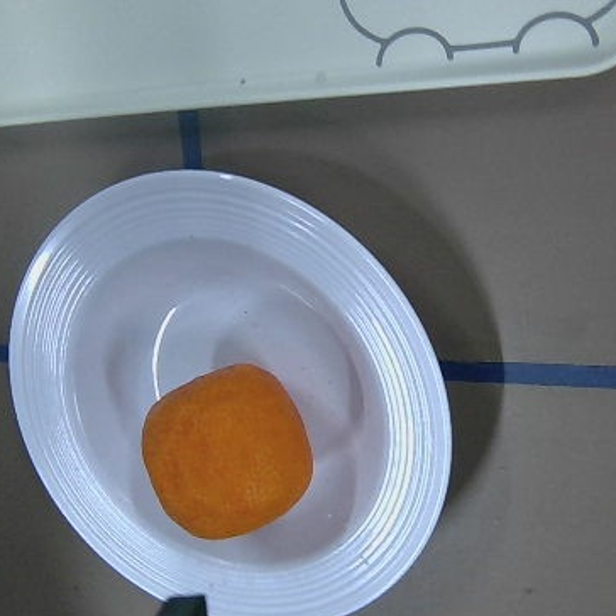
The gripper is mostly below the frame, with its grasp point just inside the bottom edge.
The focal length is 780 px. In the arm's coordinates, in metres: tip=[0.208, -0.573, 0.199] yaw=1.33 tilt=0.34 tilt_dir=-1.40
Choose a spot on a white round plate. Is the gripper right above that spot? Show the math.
White round plate: at (181, 275)
Spot straight below the gripper: (551, 365)
Offset right in the image ≈ -0.163 m
Offset up in the image ≈ 0.036 m
Image right, in the arm's axes = (cos(yaw), sin(yaw)) = (cos(1.33), sin(1.33)) = (0.238, 0.971)
Image up, in the arm's axes = (-sin(yaw), cos(yaw)) = (-0.971, 0.238)
Move = offset right * image right + offset up * image up = -0.163 * (0.238, 0.971) + 0.036 * (-0.971, 0.238) = (-0.074, -0.150) m
New position = tip + move = (0.208, -0.573) + (-0.074, -0.150) = (0.134, -0.723) m
Distance to move = sqrt((-0.074)^2 + (-0.150)^2) = 0.167 m
Lined up (within 0.02 m)? 0.167 >= 0.02, so no
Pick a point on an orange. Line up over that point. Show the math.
Orange: at (225, 451)
Spot straight below the gripper: (551, 365)
Offset right in the image ≈ -0.121 m
Offset up in the image ≈ -0.027 m
Image right, in the arm's axes = (cos(yaw), sin(yaw)) = (cos(1.33), sin(1.33)) = (0.238, 0.971)
Image up, in the arm's axes = (-sin(yaw), cos(yaw)) = (-0.971, 0.238)
Move = offset right * image right + offset up * image up = -0.121 * (0.238, 0.971) + (-0.027) * (-0.971, 0.238) = (-0.003, -0.124) m
New position = tip + move = (0.208, -0.573) + (-0.003, -0.124) = (0.205, -0.697) m
Distance to move = sqrt((-0.003)^2 + (-0.124)^2) = 0.124 m
Lined up to begin with (within 0.02 m)? 0.124 >= 0.02, so no
